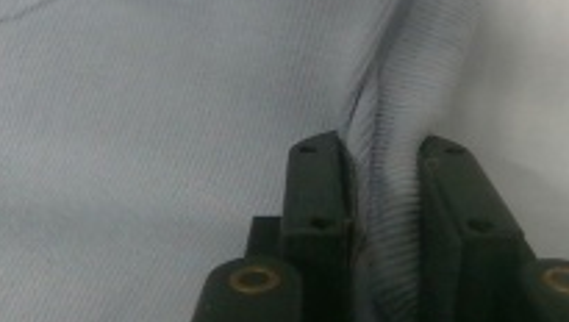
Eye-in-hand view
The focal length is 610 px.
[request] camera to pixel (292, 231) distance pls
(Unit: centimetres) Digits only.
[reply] 7.6
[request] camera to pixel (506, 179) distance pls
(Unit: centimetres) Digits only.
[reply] 12.5
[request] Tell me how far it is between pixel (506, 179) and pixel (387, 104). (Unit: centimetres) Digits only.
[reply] 3.9
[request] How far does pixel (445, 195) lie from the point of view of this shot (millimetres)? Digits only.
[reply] 81
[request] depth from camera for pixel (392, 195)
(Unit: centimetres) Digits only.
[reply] 9.2
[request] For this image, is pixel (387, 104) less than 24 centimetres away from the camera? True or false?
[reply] True.
